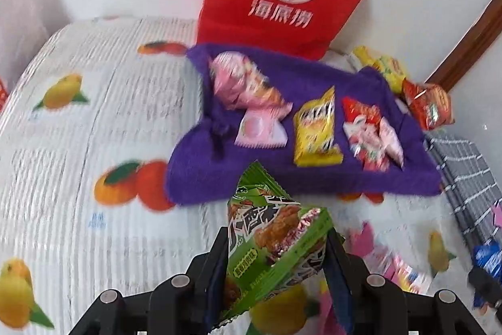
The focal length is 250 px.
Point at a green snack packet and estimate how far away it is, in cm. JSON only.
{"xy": [275, 235], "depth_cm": 8.8}
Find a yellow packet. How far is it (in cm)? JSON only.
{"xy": [315, 148], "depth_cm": 26.3}
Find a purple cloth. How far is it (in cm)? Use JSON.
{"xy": [206, 166], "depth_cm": 19.4}
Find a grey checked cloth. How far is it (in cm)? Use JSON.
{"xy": [472, 190], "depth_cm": 37.0}
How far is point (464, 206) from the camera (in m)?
0.333
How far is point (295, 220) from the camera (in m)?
0.088
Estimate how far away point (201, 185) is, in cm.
19.7
